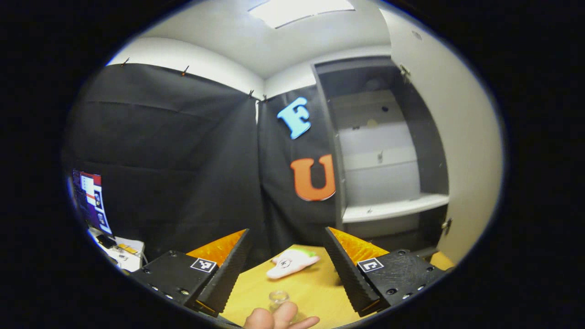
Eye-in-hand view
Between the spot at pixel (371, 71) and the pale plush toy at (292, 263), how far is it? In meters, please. 0.86 m.
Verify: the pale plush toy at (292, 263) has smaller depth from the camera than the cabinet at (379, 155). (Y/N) Y.
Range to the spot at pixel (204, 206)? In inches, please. 27 in.
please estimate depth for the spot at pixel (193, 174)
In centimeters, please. 69 cm.
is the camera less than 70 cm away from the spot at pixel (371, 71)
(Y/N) Y.
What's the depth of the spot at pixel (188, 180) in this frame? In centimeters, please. 66 cm.
